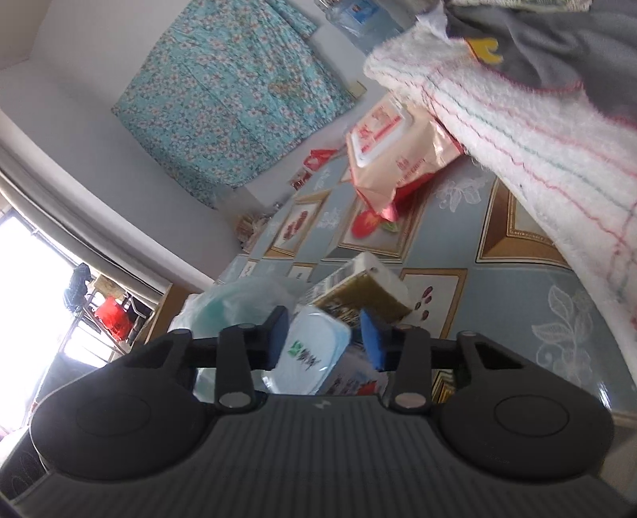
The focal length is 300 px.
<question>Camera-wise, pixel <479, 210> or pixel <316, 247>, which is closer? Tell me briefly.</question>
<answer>That's pixel <479, 210>.</answer>
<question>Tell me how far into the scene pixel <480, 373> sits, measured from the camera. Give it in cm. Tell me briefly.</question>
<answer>Depth: 6.3 centimeters.</answer>
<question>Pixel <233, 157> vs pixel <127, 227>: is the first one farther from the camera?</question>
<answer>Yes</answer>
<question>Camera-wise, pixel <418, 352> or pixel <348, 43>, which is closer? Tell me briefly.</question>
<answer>Should be pixel <418, 352>.</answer>
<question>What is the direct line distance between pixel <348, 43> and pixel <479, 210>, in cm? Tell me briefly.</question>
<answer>The distance is about 158.3 centimeters.</answer>
